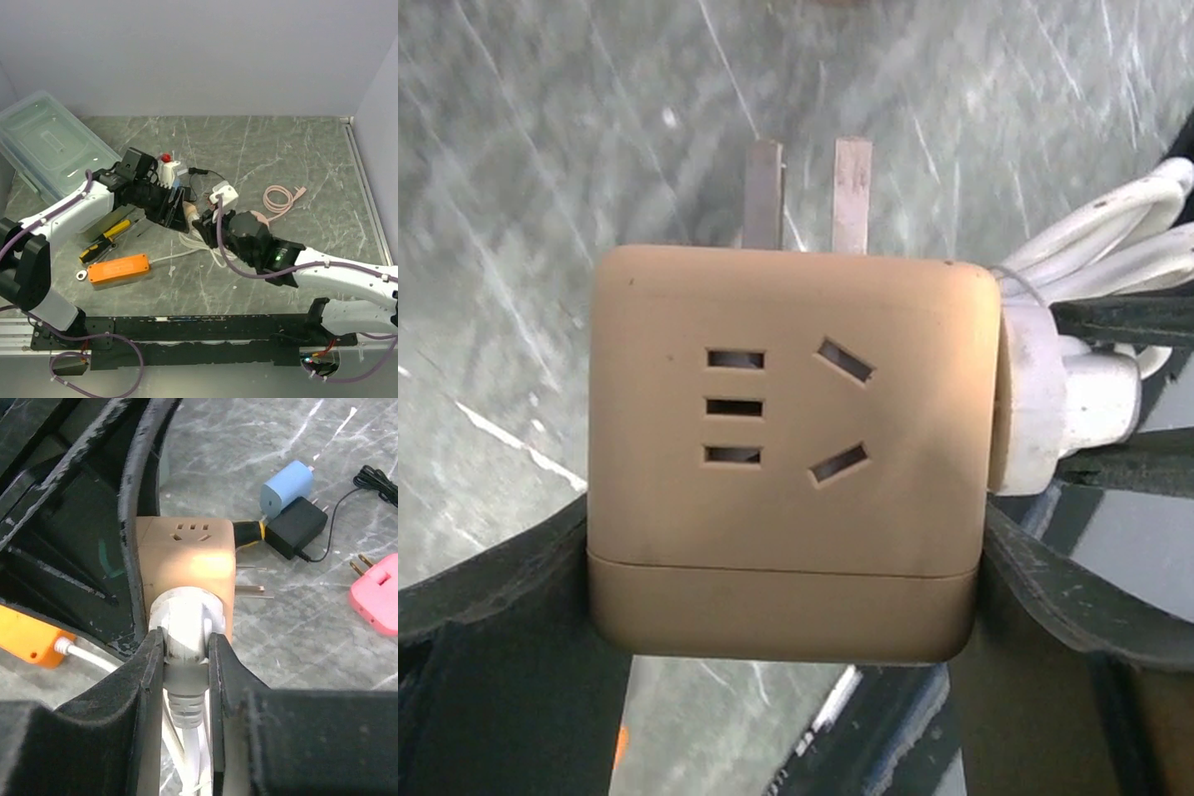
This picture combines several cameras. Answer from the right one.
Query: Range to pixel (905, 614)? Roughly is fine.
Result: 95 millimeters
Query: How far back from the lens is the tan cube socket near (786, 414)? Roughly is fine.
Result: 90 millimeters
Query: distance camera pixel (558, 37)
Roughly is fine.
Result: 218 millimeters
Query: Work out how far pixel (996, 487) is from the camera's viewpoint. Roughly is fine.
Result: 111 millimeters
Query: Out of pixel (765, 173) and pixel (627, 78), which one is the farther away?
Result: pixel (627, 78)
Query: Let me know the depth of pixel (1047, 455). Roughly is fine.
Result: 107 millimeters
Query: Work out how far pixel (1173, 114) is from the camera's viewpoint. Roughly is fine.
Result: 404 millimeters
